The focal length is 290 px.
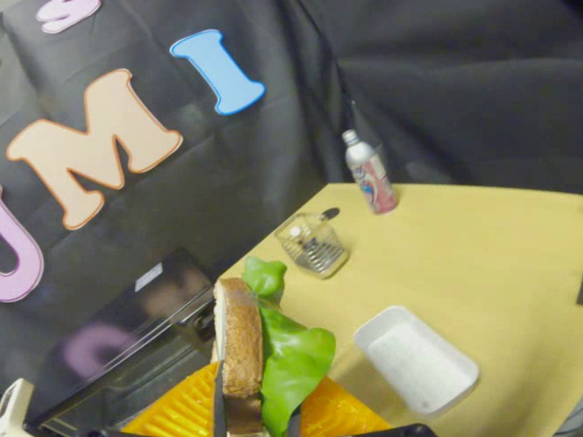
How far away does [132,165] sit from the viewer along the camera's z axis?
1.950 ft

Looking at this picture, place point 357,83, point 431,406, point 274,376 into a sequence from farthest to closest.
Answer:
point 357,83 > point 431,406 > point 274,376

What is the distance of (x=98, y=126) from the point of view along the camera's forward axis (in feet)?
1.77

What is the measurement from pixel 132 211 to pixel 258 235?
33.3 centimetres

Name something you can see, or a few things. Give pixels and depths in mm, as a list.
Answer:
- bottle (370, 172): 562 mm

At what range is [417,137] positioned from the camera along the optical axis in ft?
3.07

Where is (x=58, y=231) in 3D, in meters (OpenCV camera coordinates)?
(-0.521, 0.020, 0.511)

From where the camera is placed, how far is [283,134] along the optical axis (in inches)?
31.04

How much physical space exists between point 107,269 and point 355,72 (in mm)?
1032

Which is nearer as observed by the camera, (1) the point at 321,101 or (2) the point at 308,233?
(2) the point at 308,233

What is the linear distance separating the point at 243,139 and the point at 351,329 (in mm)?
583

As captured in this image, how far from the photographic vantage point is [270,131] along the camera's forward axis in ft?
2.52

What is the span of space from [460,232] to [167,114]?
68.4 centimetres

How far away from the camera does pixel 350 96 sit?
1.01 m

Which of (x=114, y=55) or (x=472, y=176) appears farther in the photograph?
(x=472, y=176)

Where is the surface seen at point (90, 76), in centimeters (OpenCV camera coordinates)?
(-47.0, -42.0, 51.0)

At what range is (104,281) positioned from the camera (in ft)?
1.88

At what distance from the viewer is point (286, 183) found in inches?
31.72
